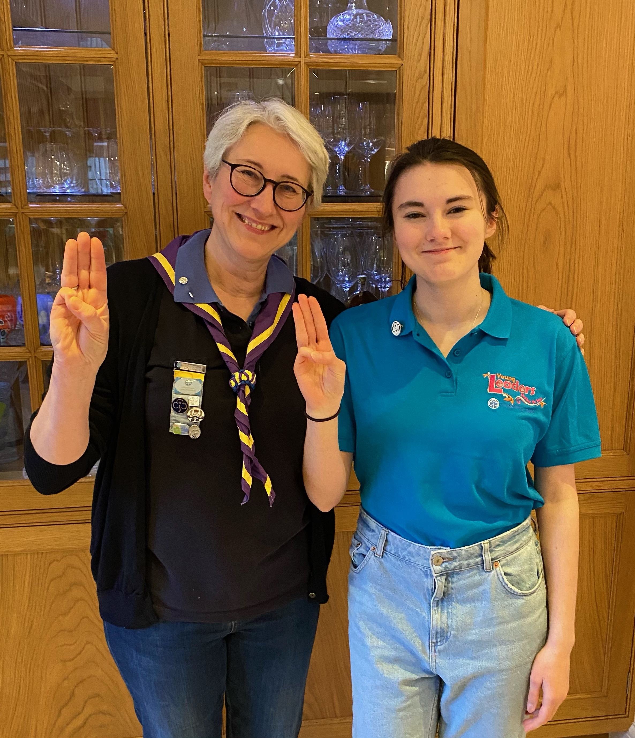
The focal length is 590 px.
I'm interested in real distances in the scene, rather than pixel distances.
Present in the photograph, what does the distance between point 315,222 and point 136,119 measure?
52 cm

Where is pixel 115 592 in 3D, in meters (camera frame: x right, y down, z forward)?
(-0.39, 0.43, 1.12)

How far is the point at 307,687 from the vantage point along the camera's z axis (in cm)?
170

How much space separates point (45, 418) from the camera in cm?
102

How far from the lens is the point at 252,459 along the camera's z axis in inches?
44.0

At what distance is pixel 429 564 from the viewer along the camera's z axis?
3.48 ft

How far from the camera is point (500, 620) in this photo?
1063 mm

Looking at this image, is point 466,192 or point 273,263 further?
point 273,263

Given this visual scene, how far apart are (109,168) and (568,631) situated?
1500 mm

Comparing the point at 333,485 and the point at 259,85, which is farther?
the point at 259,85

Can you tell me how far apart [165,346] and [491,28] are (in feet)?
3.80

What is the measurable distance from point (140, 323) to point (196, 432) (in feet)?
0.77

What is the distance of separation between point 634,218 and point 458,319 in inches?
32.6

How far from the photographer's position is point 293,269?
1.67 m

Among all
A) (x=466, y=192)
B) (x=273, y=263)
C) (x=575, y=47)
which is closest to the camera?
(x=466, y=192)

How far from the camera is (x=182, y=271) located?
1168 mm

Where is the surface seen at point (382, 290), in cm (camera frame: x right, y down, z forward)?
(19, -23, 169)

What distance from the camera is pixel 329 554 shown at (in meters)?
1.29

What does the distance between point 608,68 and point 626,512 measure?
1.24 metres

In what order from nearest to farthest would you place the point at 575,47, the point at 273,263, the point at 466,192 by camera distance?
the point at 466,192 → the point at 273,263 → the point at 575,47

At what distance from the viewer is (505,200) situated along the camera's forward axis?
158 centimetres

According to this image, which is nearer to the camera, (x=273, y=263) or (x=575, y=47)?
(x=273, y=263)

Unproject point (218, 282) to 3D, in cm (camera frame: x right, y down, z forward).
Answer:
(-20, -18, 121)
